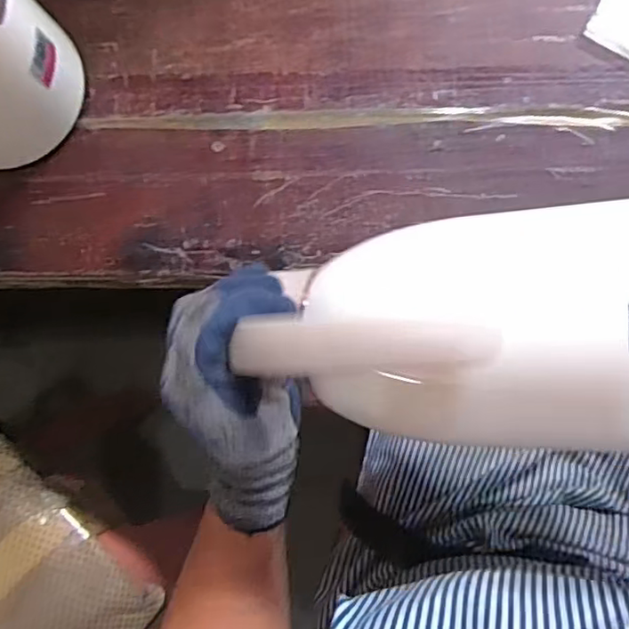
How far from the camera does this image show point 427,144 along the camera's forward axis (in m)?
0.477

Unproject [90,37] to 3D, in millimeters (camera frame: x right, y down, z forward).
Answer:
(-179, -222, 514)

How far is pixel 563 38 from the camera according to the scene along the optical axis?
47.2cm

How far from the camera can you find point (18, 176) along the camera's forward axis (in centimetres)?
50.9

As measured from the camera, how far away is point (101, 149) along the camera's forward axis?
1.666 ft

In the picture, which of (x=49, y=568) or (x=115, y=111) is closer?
(x=115, y=111)

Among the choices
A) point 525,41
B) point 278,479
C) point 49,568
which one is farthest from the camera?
point 49,568

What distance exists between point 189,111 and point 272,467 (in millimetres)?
305

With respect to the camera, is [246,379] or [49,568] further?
[49,568]

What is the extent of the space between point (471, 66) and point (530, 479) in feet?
1.144

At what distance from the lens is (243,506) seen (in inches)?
14.17

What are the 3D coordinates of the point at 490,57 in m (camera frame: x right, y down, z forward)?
(0.144, -0.205, 0.479)

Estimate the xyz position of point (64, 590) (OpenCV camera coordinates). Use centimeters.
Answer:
(-27.6, 31.0, 67.0)

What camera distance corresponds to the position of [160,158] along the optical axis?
0.502m

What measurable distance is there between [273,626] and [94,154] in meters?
0.389

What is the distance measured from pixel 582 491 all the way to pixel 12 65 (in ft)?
1.763

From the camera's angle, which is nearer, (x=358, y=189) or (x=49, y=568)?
(x=358, y=189)

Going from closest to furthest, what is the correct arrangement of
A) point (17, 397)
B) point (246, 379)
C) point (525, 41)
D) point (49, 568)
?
point (246, 379) → point (525, 41) → point (49, 568) → point (17, 397)

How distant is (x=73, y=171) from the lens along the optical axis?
0.508 meters

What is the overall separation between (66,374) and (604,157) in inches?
38.41

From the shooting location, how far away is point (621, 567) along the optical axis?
0.426m

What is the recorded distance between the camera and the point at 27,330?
1077 mm

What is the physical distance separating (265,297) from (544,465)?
1.058 ft
